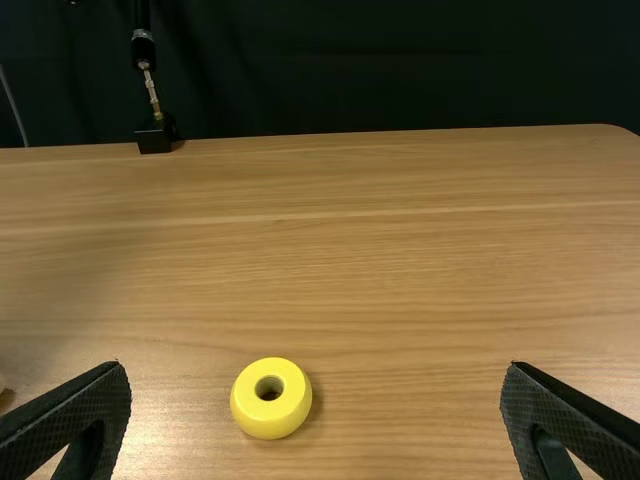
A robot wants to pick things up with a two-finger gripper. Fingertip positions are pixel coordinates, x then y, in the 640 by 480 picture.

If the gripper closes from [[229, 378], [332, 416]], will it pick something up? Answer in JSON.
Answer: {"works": true}

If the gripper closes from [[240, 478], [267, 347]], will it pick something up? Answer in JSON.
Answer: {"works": true}

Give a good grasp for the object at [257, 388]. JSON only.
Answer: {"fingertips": [[216, 419], [328, 391]]}

